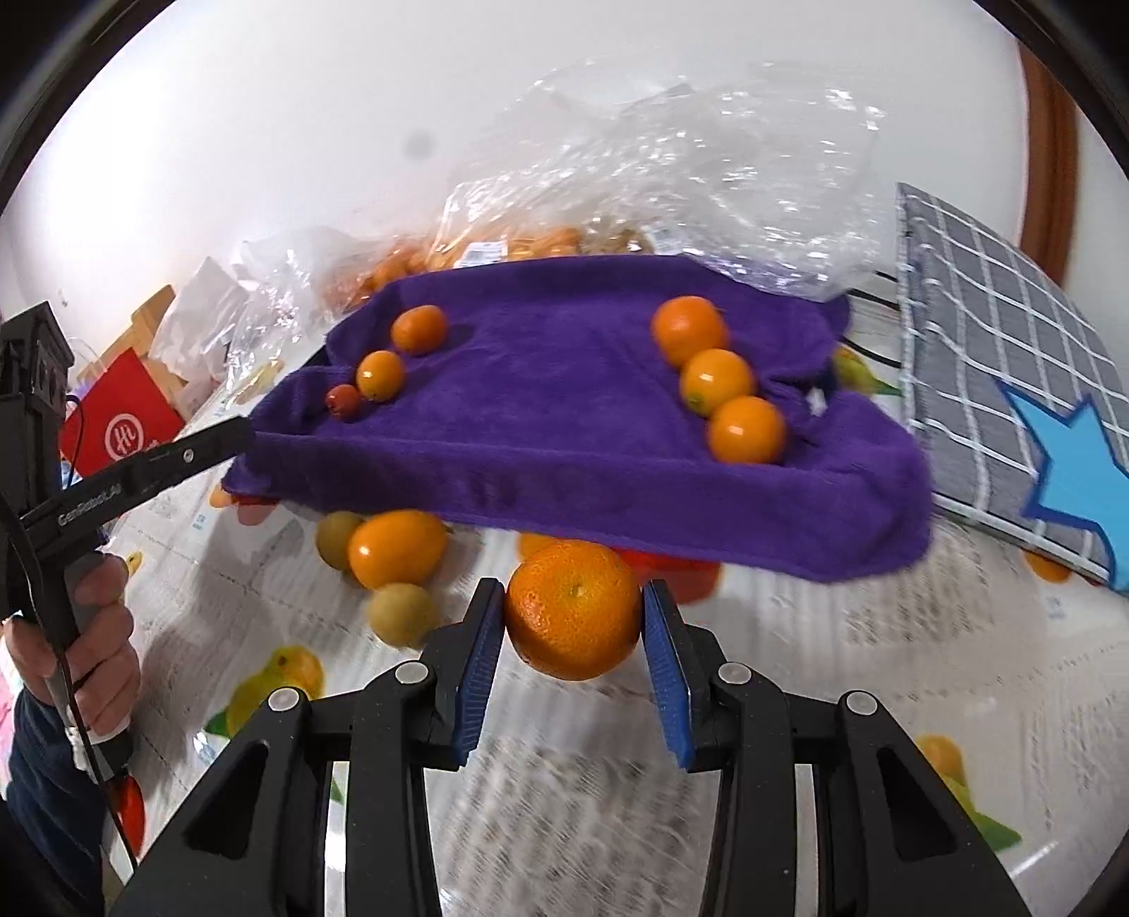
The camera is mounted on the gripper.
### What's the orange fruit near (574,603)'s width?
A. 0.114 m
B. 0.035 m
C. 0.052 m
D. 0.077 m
B

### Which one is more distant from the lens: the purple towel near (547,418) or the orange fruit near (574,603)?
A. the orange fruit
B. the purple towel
B

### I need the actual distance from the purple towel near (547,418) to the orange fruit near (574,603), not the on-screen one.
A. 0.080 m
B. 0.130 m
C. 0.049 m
B

